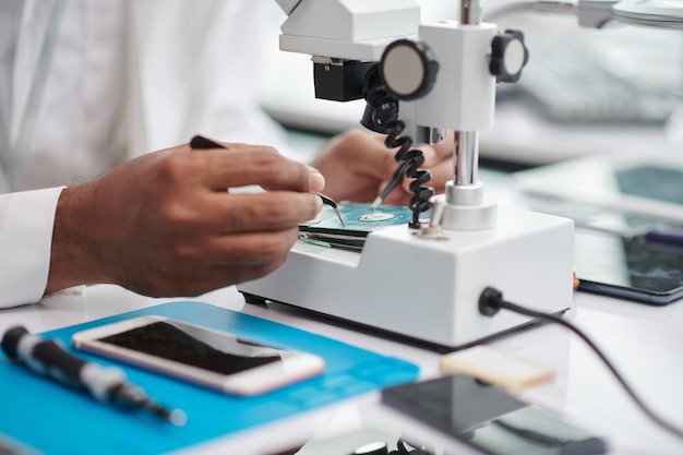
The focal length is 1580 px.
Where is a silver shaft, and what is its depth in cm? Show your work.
Location: (466, 157)
Edge pixels: (465, 184), (467, 131)
Size in pixels = sqrt((467 - 465)**2 + (184 - 131)**2) = 53 px
True size ~ 3.1 cm
Distance from the camera = focal length * true size / size in pixels = 1580 * 3.1 / 53 = 92.4 cm
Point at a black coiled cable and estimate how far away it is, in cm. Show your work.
Location: (405, 153)
Edge pixels: (368, 71), (419, 226)
Size in pixels = sqrt((419 - 368)**2 + (226 - 71)**2) = 163 px
True size ~ 9.8 cm
Distance from the camera = focal length * true size / size in pixels = 1580 * 9.8 / 163 = 95.0 cm
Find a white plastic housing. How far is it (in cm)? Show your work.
Location: (434, 276)
Edge pixels: (241, 289), (572, 266)
Size in pixels = sqrt((572 - 241)**2 + (289 - 266)**2) = 332 px
True size ~ 19.1 cm
Distance from the camera = focal length * true size / size in pixels = 1580 * 19.1 / 332 = 90.9 cm
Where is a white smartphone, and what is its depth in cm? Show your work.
Location: (200, 355)
Edge pixels: (75, 333), (320, 372)
Size in pixels = sqrt((320 - 75)**2 + (372 - 333)**2) = 248 px
True size ~ 13.4 cm
Distance from the camera = focal length * true size / size in pixels = 1580 * 13.4 / 248 = 85.4 cm
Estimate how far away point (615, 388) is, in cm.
85.1
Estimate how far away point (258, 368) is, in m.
0.836
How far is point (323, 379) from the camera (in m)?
0.847
